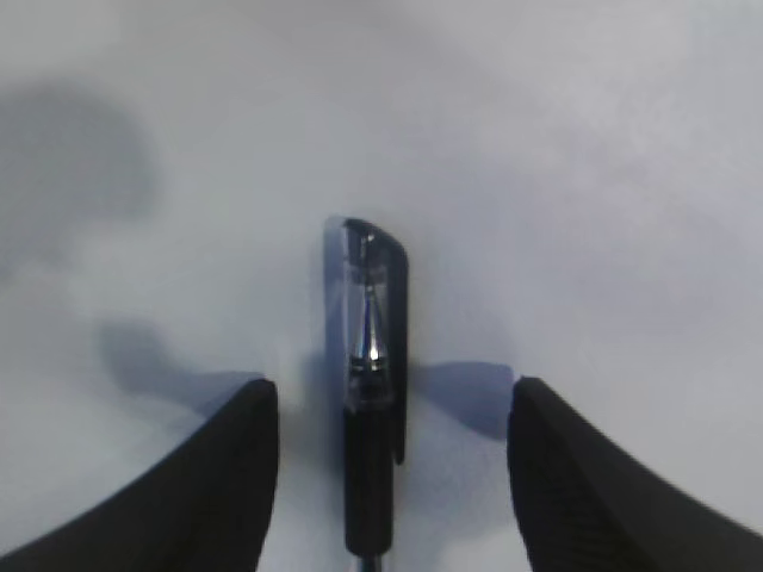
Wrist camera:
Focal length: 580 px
Q: Work out how much the end effector should move sideways and vertically to point at the pen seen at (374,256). Roughly is fine.
A: Left by 0 cm and up by 4 cm
Q: Camera-to-pen range? Roughly is fine.
A: 11 cm
